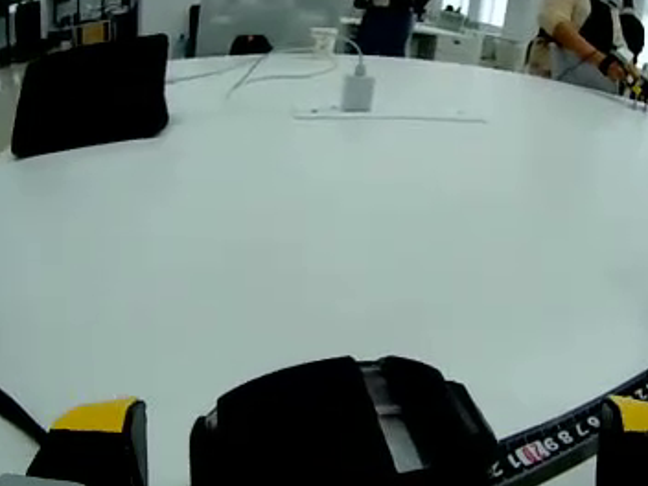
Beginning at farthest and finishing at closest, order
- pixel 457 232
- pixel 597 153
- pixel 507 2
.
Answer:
1. pixel 507 2
2. pixel 597 153
3. pixel 457 232

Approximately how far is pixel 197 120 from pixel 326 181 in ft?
0.836

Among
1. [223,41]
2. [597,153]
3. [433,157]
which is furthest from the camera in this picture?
[223,41]

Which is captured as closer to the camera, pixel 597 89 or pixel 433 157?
pixel 433 157

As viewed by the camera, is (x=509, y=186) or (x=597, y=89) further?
(x=597, y=89)

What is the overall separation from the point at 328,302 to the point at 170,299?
98 mm

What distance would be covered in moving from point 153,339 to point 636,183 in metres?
0.597

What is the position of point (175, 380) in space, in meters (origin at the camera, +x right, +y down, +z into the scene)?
(-0.077, 0.069, 0.181)

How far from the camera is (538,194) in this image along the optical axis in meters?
0.364

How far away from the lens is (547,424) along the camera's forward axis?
15.3 cm

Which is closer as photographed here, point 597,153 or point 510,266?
point 510,266

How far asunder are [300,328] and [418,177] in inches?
8.88

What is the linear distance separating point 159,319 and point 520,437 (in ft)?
0.664

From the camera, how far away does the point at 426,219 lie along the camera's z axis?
31.3 centimetres

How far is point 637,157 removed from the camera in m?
0.529

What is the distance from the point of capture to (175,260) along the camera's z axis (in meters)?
0.259

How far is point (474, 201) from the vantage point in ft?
1.124

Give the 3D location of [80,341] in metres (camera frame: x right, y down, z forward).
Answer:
(-0.146, 0.058, 0.193)

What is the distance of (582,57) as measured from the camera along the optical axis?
111.8 cm

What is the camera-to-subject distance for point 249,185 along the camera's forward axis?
0.352 meters

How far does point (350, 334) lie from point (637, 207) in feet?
1.312

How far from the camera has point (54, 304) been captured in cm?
21.4

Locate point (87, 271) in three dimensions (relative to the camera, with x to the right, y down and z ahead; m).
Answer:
(-0.171, 0.022, 0.244)
